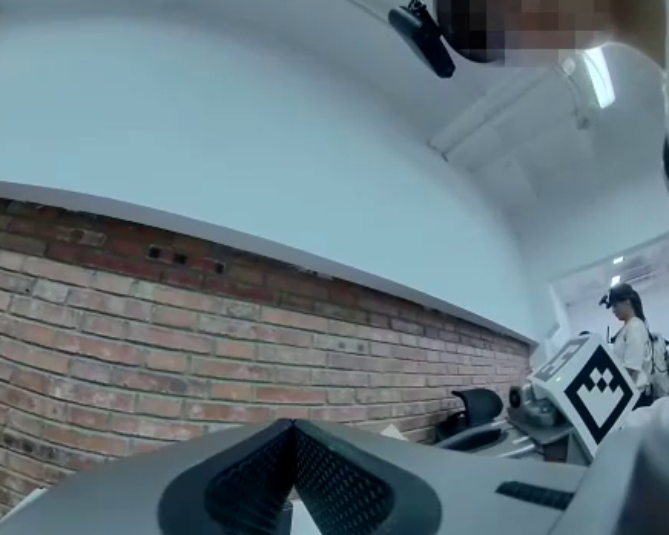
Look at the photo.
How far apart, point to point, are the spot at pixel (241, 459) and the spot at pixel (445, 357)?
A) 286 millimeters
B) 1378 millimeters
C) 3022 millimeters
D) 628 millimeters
B)
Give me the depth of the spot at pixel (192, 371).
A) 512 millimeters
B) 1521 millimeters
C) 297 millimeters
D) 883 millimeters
A)
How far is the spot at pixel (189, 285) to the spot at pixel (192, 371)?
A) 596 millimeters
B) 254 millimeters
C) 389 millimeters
B)
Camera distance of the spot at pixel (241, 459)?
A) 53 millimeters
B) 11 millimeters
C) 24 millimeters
A)
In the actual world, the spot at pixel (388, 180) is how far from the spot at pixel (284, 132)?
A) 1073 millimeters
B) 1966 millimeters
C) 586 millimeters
C)
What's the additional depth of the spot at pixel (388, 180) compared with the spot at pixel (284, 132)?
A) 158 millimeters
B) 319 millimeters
B)
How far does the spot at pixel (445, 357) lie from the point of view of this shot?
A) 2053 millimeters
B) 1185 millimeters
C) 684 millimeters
B)
